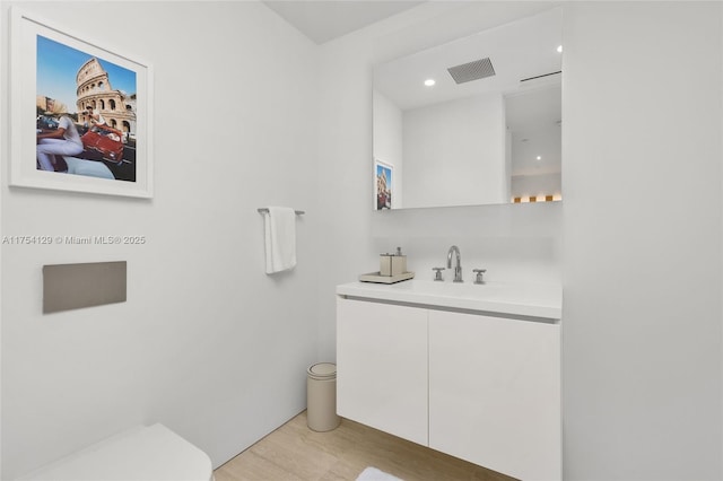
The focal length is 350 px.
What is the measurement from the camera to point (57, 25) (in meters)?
1.15

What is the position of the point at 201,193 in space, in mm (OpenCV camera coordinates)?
(-745, -219, 1626)

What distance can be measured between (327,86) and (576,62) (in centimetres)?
143

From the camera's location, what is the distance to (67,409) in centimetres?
118

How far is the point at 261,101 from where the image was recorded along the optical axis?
193 centimetres

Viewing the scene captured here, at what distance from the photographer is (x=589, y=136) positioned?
1516 mm

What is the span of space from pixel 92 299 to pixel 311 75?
178cm

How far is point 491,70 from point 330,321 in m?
1.70

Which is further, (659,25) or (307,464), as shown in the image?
(307,464)

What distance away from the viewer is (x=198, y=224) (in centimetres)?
161

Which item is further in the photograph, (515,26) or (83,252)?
(515,26)

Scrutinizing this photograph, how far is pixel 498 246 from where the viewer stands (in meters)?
1.74

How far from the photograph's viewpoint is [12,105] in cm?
105

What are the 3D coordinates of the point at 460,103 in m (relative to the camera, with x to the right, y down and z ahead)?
(0.51, -0.70, 1.79)

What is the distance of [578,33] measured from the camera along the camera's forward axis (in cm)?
153

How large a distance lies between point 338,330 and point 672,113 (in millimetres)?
1678

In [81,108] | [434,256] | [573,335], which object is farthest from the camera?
[434,256]

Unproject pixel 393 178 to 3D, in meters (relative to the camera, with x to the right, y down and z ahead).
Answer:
(0.18, -0.35, 2.00)

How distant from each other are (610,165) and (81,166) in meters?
2.04

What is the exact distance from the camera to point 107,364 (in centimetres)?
129

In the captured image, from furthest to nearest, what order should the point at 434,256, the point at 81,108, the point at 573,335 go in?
the point at 434,256 > the point at 573,335 > the point at 81,108

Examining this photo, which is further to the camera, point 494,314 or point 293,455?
point 293,455

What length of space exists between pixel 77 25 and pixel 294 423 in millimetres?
2111
